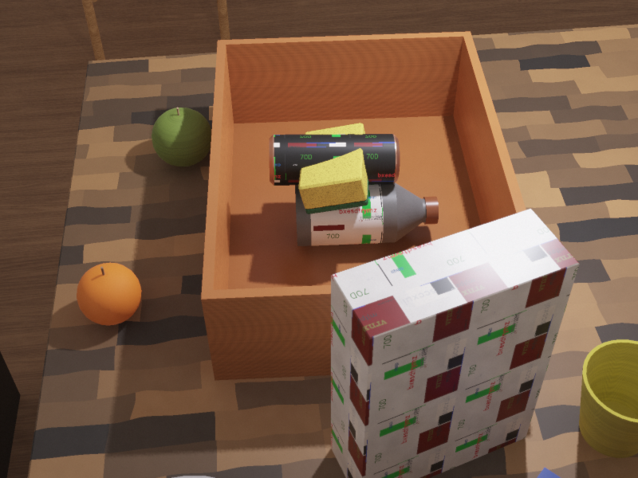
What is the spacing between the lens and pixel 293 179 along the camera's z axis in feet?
2.887

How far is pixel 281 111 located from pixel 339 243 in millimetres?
243

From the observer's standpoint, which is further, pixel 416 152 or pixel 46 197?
pixel 46 197

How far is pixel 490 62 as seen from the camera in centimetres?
118.1

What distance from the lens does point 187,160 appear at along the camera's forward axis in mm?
1003

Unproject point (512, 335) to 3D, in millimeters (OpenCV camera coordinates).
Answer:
(143, 72, 633)

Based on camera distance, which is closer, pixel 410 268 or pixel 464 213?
pixel 410 268

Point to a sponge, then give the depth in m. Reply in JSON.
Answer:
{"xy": [336, 178], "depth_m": 0.844}

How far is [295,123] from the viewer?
3.560 ft

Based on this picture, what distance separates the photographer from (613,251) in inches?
36.59

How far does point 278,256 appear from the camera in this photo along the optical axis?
92.5cm

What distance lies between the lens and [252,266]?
0.915m

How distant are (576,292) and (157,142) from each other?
498 millimetres

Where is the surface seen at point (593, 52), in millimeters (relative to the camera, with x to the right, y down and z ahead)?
(384, -261, 1196)

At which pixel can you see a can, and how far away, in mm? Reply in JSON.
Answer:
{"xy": [330, 148], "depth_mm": 872}

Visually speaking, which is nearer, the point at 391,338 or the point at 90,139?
the point at 391,338

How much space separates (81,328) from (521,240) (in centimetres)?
46.5

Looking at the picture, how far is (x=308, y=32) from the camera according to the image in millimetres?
2684

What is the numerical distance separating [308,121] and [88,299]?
0.394 metres
